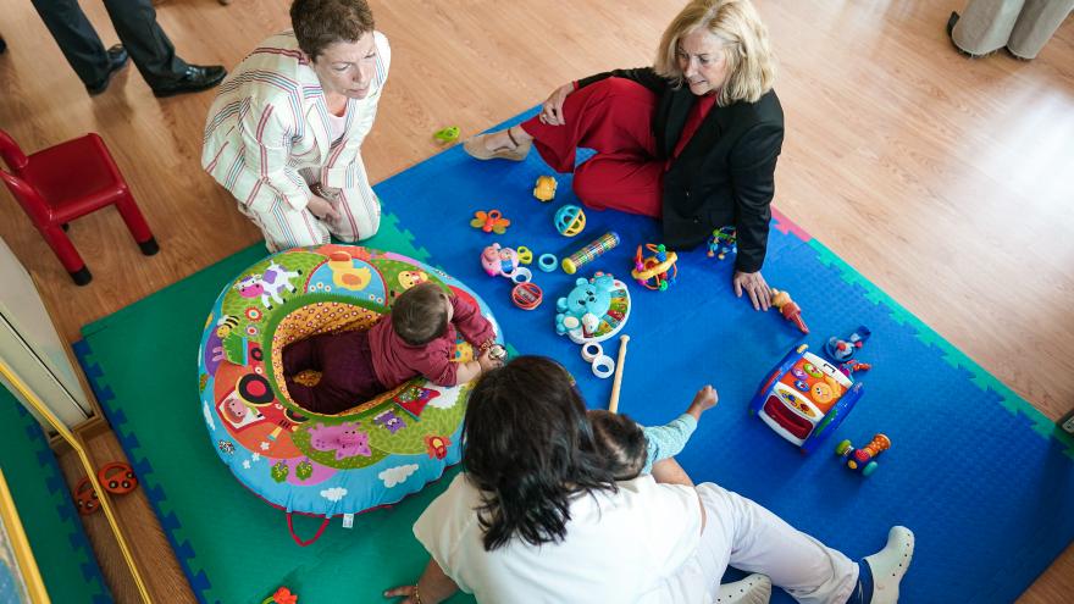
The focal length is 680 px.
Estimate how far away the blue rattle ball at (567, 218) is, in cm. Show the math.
Edge pixels: (569, 204), (569, 237)
True span ≈ 12.1 cm
Span in pixels = 237 - 204 = 33 px
Depth = focal length * true span / span in pixels = 680 * 12.1 / 33 = 249.3 cm
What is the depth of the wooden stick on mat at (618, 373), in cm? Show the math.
Edge pixels: (625, 334), (612, 411)
True span ≈ 24.6 cm
Span in pixels = sqrt((625 - 612)^2 + (411 - 334)^2) = 78 px
Depth = focal length * true span / span in pixels = 680 * 24.6 / 78 = 214.5 cm
